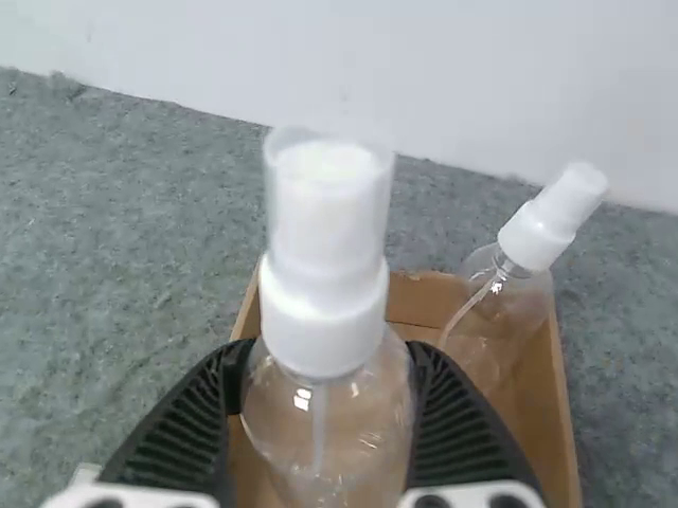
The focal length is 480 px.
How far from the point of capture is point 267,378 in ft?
0.350

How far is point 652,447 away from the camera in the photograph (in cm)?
28.4

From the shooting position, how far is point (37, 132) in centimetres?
42.4

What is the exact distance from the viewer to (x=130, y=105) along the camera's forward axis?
439 mm

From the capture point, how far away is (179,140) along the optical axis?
1.362 feet

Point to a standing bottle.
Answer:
[520, 276]

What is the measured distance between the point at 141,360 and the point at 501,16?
32.0 cm

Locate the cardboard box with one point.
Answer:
(565, 413)

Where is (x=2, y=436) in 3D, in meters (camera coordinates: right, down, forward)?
(-0.202, 0.106, 0.276)

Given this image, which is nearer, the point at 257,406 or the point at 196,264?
the point at 257,406

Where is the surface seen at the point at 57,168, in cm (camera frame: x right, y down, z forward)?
(-24.0, -7.1, 39.5)

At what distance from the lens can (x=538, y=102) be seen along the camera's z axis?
1.149 feet

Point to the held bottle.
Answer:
(323, 307)

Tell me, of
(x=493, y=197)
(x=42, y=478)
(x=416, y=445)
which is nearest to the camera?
(x=416, y=445)

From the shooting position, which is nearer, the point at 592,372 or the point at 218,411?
the point at 218,411

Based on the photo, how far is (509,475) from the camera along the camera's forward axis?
3.17 inches

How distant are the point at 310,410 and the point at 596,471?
24.6cm

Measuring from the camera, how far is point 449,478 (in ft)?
0.270

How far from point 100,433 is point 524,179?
0.362 metres

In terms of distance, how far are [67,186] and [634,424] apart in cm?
43.8
